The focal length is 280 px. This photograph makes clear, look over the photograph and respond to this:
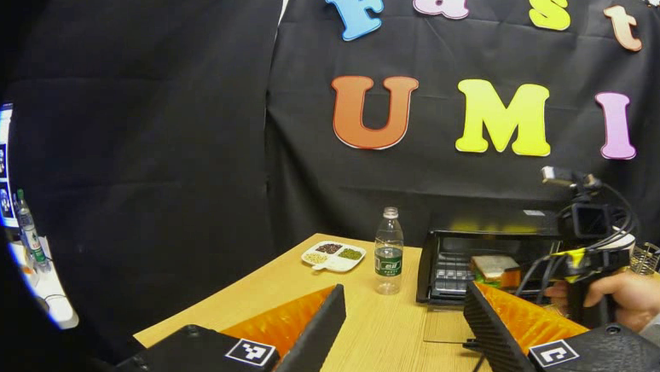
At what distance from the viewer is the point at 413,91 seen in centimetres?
82.6

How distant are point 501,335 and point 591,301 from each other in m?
0.21

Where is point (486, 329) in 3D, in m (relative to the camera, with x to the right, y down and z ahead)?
(0.063, 0.076, 0.092)

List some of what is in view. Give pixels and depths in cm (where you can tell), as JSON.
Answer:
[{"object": "wooden table", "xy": [379, 369], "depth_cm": 31.5}, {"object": "water bottle", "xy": [389, 250]}, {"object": "oven", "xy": [448, 258]}, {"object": "white divided dish", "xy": [332, 256], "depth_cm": 69.1}]

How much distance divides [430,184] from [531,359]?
0.82m

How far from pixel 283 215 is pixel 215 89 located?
1.865ft

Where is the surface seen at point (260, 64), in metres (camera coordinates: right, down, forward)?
(-0.275, -0.470, 0.862)

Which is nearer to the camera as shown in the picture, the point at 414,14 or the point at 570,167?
the point at 570,167

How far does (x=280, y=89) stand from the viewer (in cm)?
93.4

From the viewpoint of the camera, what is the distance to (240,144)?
34.65 inches

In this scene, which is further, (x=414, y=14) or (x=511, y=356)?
(x=414, y=14)

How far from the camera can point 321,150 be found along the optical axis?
0.95 meters

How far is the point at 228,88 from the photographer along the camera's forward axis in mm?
797

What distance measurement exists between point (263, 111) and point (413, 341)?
886 mm

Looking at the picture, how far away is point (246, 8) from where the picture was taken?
74.2 cm

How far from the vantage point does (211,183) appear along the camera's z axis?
817 mm

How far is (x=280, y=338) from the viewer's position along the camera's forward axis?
9.3 cm

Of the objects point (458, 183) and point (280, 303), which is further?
point (458, 183)
